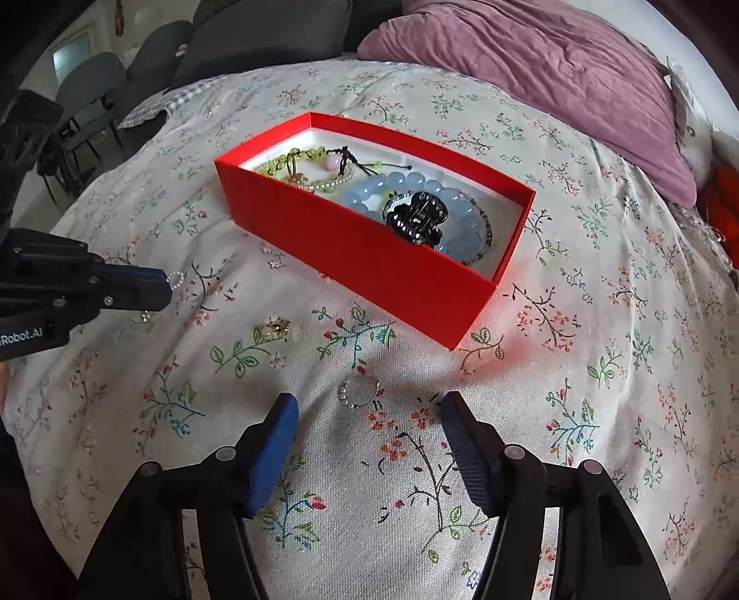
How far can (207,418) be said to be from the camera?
4.72 inches

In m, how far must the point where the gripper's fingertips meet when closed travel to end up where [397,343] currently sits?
0.033

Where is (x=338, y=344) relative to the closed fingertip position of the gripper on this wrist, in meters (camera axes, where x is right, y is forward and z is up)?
(-0.017, 0.011, 0.027)

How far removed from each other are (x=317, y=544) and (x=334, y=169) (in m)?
0.204

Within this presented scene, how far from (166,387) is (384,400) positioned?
11.8 cm

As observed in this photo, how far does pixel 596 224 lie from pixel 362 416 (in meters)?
0.275

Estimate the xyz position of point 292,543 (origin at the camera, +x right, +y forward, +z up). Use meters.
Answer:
(-0.033, 0.090, -0.092)

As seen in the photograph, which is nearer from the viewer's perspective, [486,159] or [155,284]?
[155,284]

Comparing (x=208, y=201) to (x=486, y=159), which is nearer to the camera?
(x=208, y=201)

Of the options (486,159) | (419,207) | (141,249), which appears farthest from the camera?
(486,159)

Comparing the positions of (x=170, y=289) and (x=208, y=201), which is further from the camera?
(x=208, y=201)

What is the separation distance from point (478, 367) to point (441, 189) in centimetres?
10.0

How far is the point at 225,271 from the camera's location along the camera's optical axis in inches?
6.35

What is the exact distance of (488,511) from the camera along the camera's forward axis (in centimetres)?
6.2

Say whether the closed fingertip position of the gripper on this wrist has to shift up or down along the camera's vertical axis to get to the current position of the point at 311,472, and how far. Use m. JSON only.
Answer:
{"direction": "down", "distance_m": 0.027}

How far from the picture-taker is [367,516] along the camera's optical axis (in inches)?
3.90

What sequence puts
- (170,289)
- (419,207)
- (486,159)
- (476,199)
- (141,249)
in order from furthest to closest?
(486,159)
(141,249)
(476,199)
(170,289)
(419,207)

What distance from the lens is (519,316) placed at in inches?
6.13

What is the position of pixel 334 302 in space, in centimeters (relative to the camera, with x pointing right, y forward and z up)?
(-1.9, 15.2, 1.2)

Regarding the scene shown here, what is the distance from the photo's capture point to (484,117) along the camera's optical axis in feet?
0.845

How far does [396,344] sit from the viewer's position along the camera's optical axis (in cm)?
14.2

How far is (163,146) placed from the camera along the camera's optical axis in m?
0.313

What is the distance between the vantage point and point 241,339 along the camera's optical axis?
5.57 inches

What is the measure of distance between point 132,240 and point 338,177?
189 millimetres

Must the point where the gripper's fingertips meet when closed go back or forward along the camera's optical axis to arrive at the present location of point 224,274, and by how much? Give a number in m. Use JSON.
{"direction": "forward", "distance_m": 0.031}

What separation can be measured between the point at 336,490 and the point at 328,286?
105 millimetres

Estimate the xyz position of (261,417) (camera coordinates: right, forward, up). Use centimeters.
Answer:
(-5.1, 12.3, -4.4)
